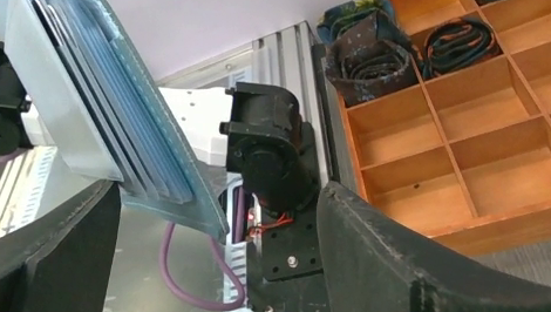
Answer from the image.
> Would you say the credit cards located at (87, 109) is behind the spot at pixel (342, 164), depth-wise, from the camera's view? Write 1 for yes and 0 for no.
0
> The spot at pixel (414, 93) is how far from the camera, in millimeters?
Its depth is about 540mm.
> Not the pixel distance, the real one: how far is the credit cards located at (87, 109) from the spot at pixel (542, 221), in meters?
Just about 0.399m.
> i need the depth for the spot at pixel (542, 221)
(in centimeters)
Roughly 42.1cm from the viewpoint.
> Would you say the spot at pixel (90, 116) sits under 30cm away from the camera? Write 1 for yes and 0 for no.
1
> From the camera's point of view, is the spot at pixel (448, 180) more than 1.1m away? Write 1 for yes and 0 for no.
0
